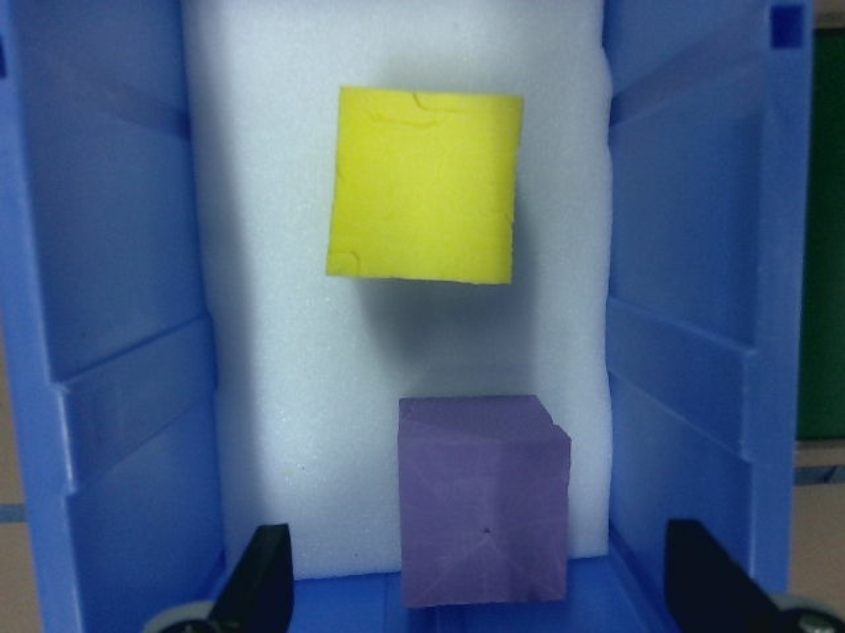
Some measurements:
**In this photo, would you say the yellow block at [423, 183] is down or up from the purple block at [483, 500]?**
up

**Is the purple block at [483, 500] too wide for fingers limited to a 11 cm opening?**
no

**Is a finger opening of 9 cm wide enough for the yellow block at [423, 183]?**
yes

